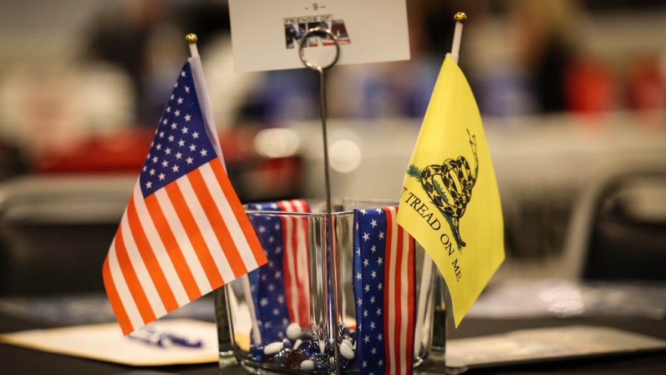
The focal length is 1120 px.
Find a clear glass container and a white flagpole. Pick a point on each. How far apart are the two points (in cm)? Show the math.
Clear glass container: at (309, 297), depth ≈ 57.5 cm
White flagpole: at (243, 278), depth ≈ 60.6 cm
Difference across the image ≈ 3.7 cm
Depth difference = 60.6 - 57.5 = 3.1 cm
Distance = sqrt(difference across the image^2 + depth difference^2) = sqrt(3.7^2 + 3.1^2) = 4.8 cm
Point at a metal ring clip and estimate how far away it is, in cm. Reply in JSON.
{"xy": [319, 33], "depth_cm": 59.1}
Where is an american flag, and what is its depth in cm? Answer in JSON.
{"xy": [178, 216], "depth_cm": 60.2}
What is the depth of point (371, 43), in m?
0.592
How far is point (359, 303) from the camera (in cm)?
56.8
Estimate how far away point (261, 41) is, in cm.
60.0
